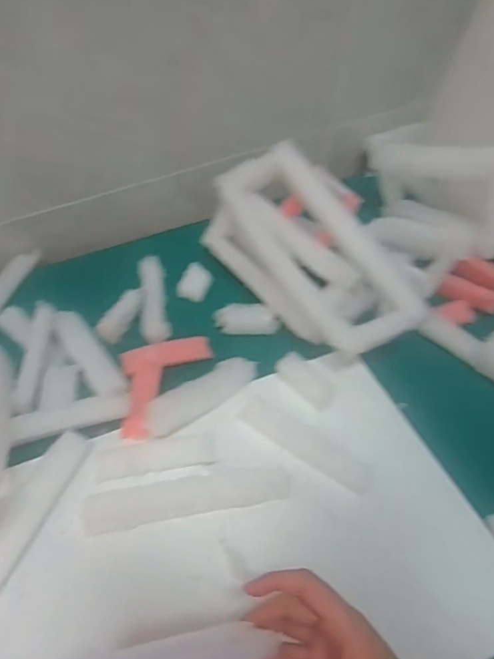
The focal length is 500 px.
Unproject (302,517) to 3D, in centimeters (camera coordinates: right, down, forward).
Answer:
(4.8, 16.7, 42.9)

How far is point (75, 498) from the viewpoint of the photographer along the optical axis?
41.9 centimetres

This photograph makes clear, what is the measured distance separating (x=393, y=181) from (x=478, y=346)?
0.27 metres

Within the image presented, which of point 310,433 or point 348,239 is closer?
point 310,433

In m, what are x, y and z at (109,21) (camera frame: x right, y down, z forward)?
(-0.148, -0.317, 0.561)

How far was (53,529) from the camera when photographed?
402 millimetres

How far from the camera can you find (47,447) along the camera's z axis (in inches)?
17.11

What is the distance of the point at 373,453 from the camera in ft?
1.50

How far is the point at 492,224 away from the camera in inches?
23.42

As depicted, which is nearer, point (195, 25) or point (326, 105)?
point (195, 25)

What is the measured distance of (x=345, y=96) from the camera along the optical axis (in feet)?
2.44

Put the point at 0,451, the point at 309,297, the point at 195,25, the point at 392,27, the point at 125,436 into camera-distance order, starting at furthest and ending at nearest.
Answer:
the point at 392,27 > the point at 195,25 > the point at 309,297 > the point at 125,436 > the point at 0,451

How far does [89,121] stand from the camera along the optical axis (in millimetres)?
614

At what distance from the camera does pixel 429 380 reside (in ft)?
1.77

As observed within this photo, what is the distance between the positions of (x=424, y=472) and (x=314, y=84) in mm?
522

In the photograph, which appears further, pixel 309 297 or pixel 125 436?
pixel 309 297

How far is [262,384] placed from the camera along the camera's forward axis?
0.51m

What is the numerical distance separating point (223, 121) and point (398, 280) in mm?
330

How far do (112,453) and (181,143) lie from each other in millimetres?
423

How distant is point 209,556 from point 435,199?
516mm

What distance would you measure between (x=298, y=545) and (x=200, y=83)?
0.54m

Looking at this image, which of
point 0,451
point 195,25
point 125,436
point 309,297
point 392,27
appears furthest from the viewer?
point 392,27

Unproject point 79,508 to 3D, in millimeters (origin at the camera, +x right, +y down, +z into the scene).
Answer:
(-148, 158, 413)
